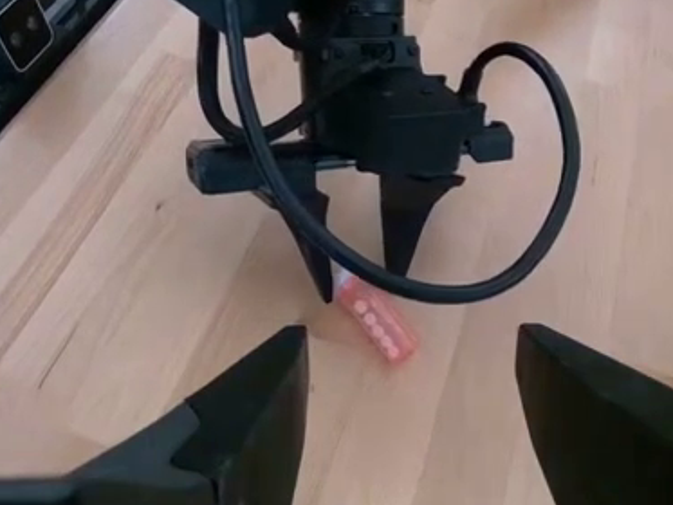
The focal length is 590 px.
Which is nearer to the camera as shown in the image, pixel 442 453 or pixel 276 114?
pixel 442 453

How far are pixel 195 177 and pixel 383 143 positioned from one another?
91 mm

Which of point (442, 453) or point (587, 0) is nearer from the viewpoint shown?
point (442, 453)

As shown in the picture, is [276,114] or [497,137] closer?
[497,137]

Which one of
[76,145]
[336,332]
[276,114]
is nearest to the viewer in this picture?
[336,332]

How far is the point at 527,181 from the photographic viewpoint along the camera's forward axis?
42.0 cm

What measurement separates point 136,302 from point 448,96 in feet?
0.702

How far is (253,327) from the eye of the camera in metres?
0.347

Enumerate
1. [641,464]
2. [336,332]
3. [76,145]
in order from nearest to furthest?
[641,464]
[336,332]
[76,145]

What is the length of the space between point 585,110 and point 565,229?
0.398 feet

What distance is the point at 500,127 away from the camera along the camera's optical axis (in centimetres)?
33.6

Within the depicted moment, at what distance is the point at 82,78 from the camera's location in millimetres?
429

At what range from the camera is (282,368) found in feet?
0.276

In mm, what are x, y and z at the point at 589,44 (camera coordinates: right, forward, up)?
(221, 500, 182)

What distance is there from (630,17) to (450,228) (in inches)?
12.15

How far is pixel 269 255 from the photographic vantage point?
0.371 meters

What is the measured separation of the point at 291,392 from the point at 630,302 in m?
0.354

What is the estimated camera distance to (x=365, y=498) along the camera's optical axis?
12.05 inches

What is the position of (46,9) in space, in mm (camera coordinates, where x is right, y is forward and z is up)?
(-205, 415, 171)

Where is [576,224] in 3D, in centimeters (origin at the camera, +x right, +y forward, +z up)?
(16.9, 40.5, 2.0)

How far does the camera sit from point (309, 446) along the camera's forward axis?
0.317 metres

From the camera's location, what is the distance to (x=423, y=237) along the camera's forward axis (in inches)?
15.32

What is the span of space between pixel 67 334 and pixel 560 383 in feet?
1.025
